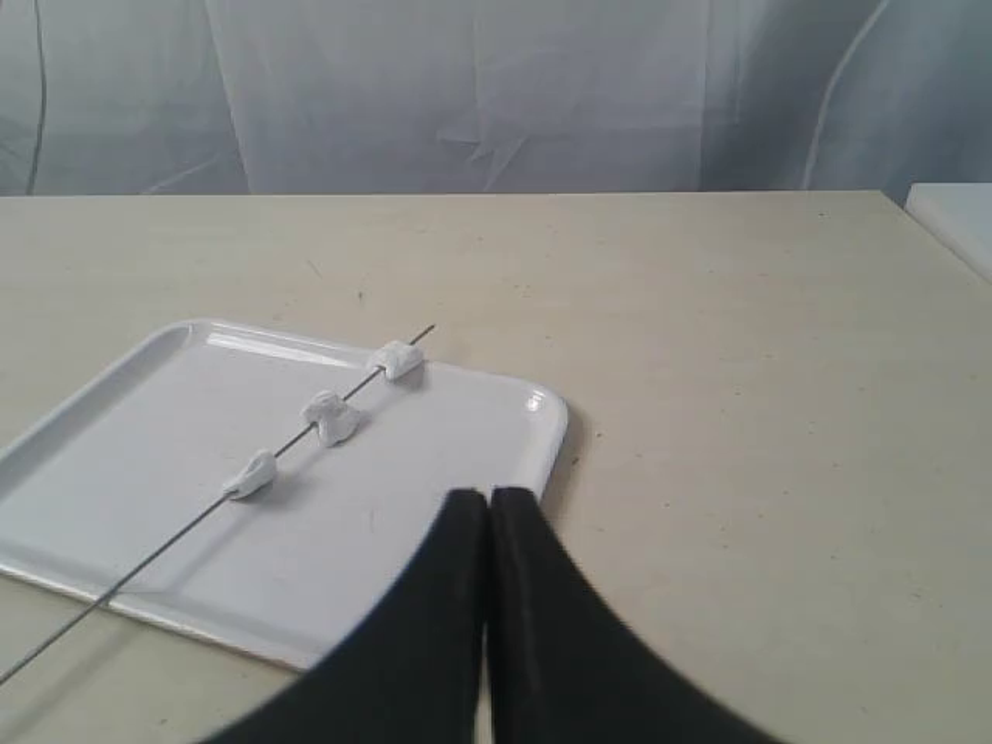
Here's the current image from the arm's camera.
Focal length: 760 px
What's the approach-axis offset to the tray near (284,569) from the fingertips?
17.5 centimeters
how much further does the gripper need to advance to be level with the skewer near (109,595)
15.9 centimeters
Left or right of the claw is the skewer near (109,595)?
Left
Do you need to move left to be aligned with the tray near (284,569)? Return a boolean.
True
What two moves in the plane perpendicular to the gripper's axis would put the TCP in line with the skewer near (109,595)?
Left by 15.4 centimeters / down by 13.6 centimeters
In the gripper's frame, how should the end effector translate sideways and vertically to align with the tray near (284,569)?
Left by 8.7 centimeters / down by 13.6 centimeters
